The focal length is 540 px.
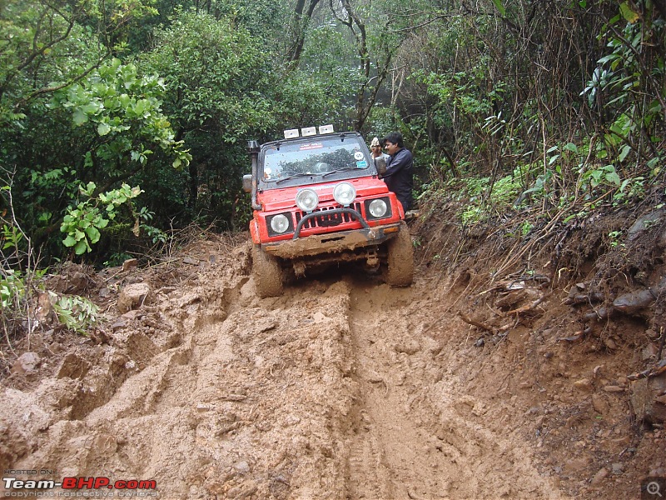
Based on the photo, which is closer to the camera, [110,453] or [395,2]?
[110,453]

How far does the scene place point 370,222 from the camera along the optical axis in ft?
17.3

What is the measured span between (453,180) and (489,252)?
355 centimetres

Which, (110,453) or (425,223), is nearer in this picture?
(110,453)

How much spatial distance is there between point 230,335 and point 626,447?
3.02 meters

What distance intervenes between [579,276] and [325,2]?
52.7 feet

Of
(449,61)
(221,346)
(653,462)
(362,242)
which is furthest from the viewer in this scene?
(449,61)

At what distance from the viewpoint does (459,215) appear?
6.25 m

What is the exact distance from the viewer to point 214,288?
18.8 feet

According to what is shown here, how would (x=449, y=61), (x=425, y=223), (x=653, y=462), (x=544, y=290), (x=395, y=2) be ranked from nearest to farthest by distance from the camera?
1. (x=653, y=462)
2. (x=544, y=290)
3. (x=425, y=223)
4. (x=449, y=61)
5. (x=395, y=2)

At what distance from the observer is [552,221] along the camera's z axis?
12.8 feet

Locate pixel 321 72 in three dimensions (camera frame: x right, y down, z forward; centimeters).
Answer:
(-24, -380, 1159)

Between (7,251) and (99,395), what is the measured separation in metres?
3.33

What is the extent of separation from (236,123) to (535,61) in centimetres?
508

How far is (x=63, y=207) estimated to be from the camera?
22.1 ft

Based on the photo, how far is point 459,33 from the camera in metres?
7.93

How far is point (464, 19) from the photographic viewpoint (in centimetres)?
689

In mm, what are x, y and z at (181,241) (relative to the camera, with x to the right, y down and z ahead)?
(-2291, -132, 8141)

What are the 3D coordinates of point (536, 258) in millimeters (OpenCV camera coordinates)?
(1487, 64, 3945)

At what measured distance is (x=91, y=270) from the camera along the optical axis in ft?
18.9

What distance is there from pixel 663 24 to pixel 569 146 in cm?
93

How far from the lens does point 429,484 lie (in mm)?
2699

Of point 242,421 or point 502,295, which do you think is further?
point 502,295
